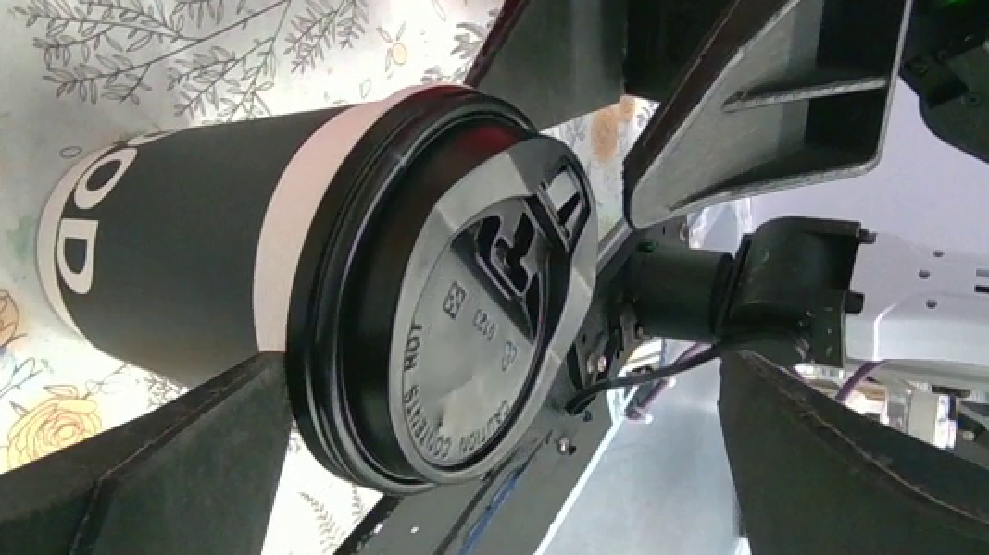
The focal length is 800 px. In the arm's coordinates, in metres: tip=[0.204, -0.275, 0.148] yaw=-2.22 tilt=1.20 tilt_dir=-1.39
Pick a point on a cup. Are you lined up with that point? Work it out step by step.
Cup: pixel (176, 271)
Spot straight below the gripper: (443, 348)
Error right in the picture ≈ -0.017 m
Error up in the picture ≈ 0.013 m
Picture right, in the arm's axes = (cos(yaw), sin(yaw)) = (cos(-2.22), sin(-2.22)) = (-0.605, -0.797)
Picture up, in the arm's axes = (-sin(yaw), cos(yaw)) = (0.797, -0.605)
Move = error right × picture right + error up × picture up = -0.017 × (-0.605, -0.797) + 0.013 × (0.797, -0.605) = (0.021, 0.006) m
New position = tip + move = (0.204, -0.275) + (0.021, 0.006) = (0.225, -0.269) m
Distance to move = √(0.021² + 0.006²) = 0.022 m
Lined up (within 0.02 m)? 0.022 ≥ 0.02, so no
